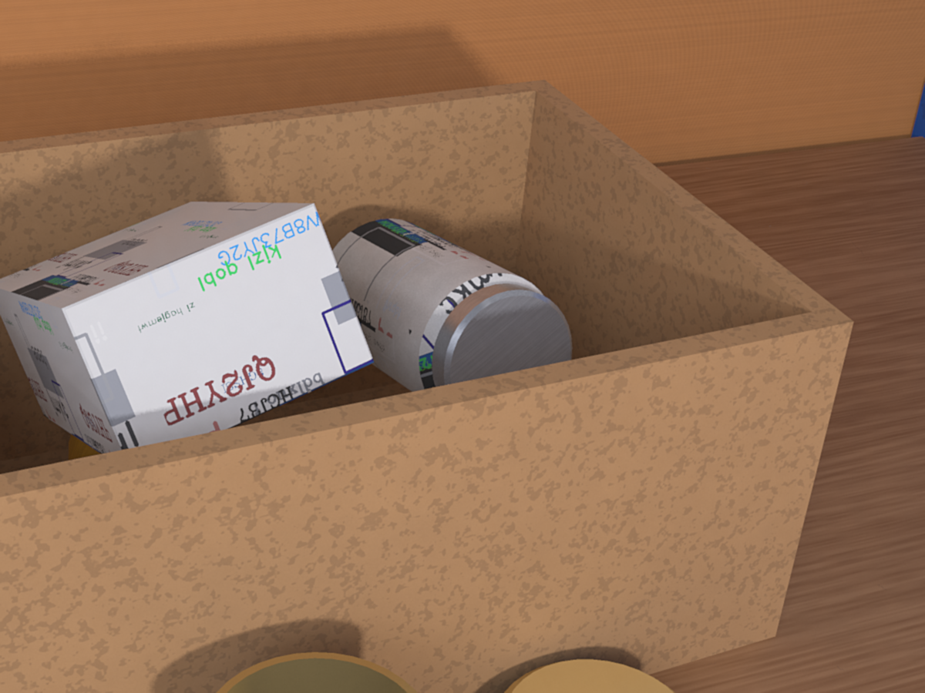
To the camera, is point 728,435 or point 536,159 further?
point 536,159

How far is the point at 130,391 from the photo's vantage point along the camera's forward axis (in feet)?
1.87

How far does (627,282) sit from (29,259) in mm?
285

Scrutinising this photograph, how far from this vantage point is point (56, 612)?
0.54m

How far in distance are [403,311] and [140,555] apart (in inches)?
7.87

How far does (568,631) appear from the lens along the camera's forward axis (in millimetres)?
672

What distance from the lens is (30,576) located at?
1.741ft

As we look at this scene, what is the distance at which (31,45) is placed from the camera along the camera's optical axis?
37.55 inches

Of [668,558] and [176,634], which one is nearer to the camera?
[176,634]

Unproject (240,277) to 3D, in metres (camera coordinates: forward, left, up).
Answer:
(0.585, 0.081, 0.025)

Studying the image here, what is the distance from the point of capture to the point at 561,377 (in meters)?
0.60

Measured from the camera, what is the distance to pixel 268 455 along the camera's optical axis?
55.0 centimetres

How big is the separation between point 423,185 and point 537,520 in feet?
0.84

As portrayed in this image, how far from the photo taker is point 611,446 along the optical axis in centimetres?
62.6

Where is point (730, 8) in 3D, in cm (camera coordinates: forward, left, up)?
(114.5, -19.1, 24.1)

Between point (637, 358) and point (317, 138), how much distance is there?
24.6cm

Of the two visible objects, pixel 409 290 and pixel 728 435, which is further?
pixel 409 290
